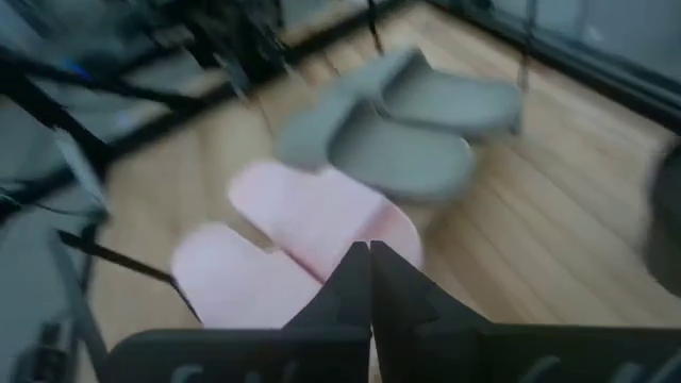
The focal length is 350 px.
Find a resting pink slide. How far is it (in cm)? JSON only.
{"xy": [317, 212], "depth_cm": 30.6}
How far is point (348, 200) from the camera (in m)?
0.312
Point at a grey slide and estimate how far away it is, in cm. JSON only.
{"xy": [412, 161], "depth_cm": 34.8}
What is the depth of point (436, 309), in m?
0.065
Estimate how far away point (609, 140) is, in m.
0.376
